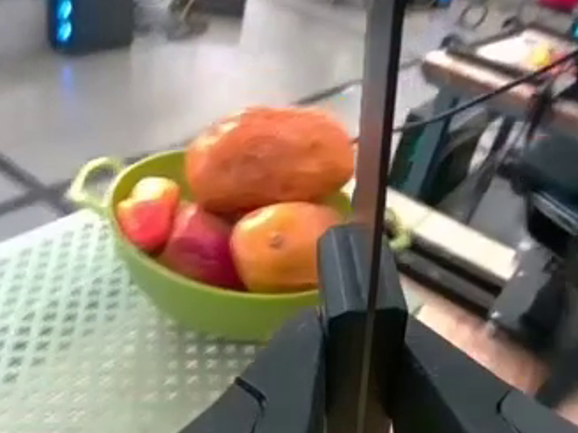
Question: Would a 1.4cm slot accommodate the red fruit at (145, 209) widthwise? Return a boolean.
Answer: False

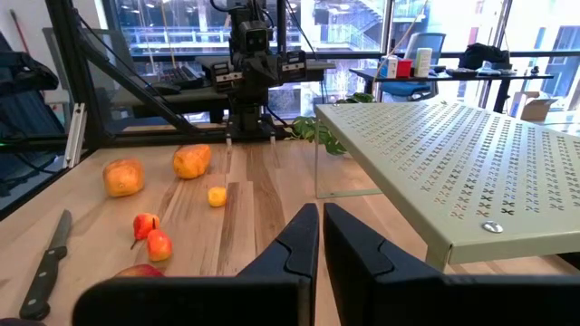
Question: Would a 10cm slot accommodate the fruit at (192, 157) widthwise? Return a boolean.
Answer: True

